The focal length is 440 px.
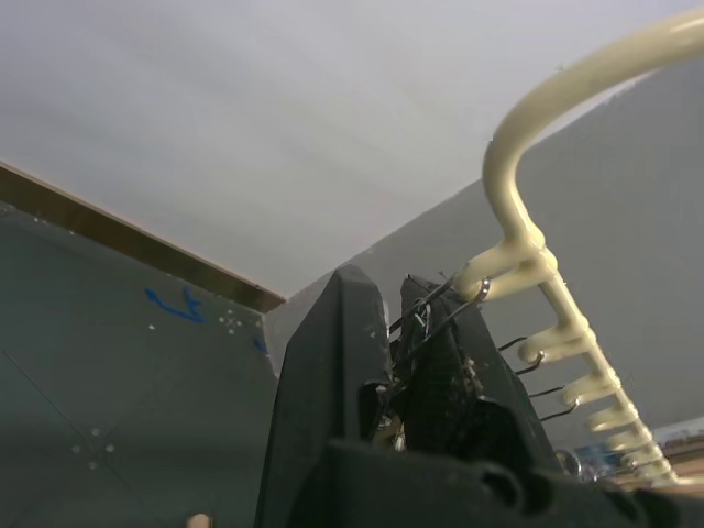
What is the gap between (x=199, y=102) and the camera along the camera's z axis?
0.645m

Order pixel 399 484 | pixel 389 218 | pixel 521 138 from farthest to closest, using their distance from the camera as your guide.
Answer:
pixel 389 218 → pixel 521 138 → pixel 399 484

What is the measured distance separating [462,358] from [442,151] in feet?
2.486

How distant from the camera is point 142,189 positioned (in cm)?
75.7

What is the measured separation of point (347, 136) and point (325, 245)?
0.273m

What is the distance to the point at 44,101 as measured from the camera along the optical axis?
1.984 ft

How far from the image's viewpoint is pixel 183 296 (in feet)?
2.959

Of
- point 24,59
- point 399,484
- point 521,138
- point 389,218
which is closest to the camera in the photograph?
point 399,484

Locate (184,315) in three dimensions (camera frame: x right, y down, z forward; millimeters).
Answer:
(-345, 99, 874)

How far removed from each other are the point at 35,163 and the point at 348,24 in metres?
0.549

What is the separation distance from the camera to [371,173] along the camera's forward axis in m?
0.799

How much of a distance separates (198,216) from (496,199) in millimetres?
815

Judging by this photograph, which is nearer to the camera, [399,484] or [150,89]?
[399,484]

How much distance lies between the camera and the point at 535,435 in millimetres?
62

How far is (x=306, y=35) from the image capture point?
58.1cm

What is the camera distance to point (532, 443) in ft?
0.200

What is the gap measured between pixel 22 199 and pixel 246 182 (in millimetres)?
386

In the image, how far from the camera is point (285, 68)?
61.8 cm

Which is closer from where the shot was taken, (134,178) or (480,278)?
(480,278)

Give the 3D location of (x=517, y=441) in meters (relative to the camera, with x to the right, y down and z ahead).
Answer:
(0.024, 0.025, 0.061)

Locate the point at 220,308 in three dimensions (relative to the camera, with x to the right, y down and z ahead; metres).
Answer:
(-0.295, 0.093, 0.955)

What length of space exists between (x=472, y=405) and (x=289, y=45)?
2.061ft

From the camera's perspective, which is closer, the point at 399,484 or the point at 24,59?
the point at 399,484
